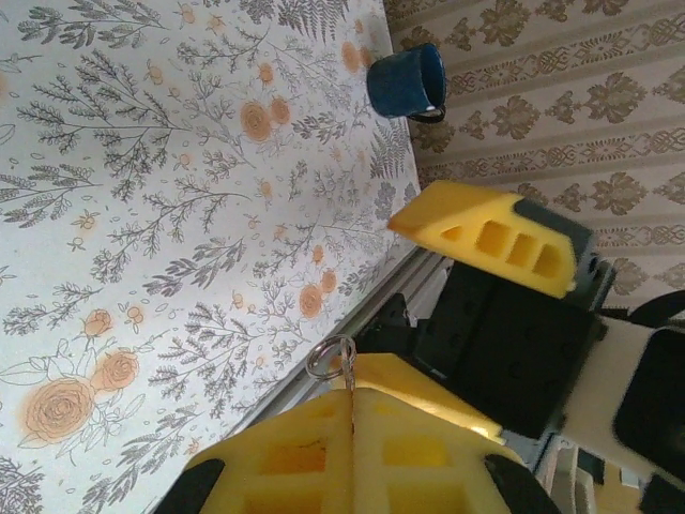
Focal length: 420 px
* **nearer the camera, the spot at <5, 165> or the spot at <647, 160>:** The spot at <5, 165>
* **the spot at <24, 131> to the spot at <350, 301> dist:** 15.0 inches
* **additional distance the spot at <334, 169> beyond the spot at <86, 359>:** 9.5 inches
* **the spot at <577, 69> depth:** 23.2 inches
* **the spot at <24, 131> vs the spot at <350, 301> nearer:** The spot at <24, 131>
